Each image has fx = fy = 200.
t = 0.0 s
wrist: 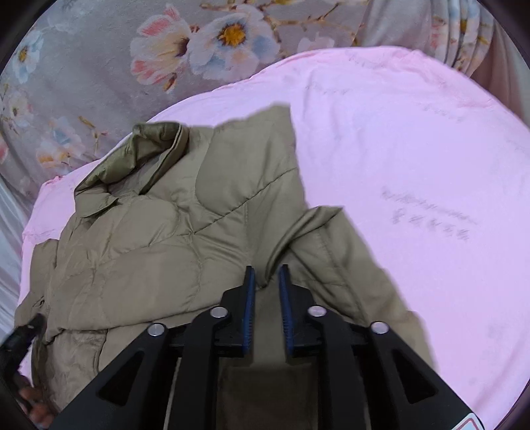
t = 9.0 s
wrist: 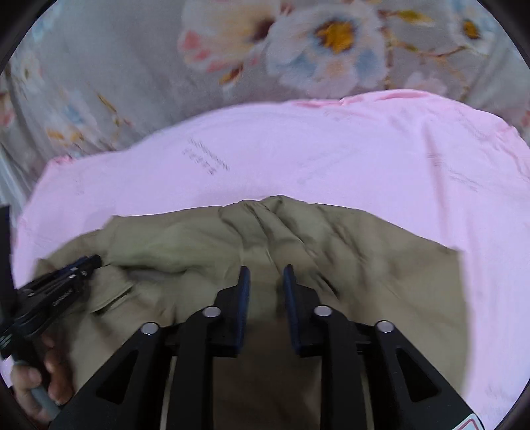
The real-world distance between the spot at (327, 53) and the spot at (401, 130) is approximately 18.0 centimetres.
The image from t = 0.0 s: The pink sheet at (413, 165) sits 15.3 centimetres from the camera.
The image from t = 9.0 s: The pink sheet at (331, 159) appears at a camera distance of 25.1 centimetres.
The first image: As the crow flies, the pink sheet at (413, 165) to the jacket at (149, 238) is 25.3 centimetres.
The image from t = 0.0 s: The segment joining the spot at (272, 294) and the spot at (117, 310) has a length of 12.4 centimetres.
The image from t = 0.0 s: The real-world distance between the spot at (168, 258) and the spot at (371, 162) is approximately 19.7 centimetres.
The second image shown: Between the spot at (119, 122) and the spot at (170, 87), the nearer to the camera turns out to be the spot at (170, 87).
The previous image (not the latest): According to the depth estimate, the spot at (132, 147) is 25.3 centimetres from the camera.
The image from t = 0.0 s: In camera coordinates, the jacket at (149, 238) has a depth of 15.7 centimetres.
